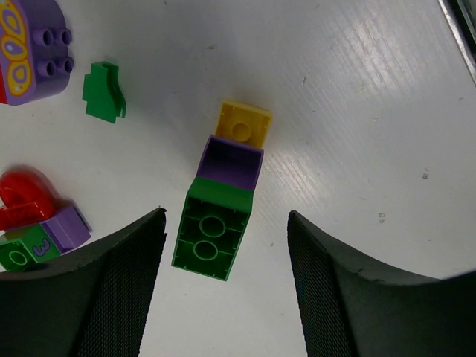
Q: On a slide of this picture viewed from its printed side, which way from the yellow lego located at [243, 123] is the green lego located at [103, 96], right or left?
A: left
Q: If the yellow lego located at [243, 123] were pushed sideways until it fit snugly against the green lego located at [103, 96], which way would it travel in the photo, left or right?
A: left
